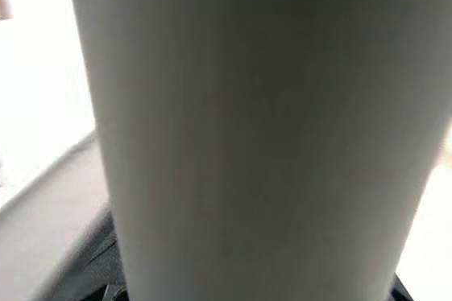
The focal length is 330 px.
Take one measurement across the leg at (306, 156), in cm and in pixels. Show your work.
Actual size ≈ 5.3 cm
Opposite edges: (102, 156), (437, 156)
Size in pixels = 437 - 102 = 335 px
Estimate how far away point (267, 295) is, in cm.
5.2
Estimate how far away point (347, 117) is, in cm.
4.0
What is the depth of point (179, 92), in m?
0.040
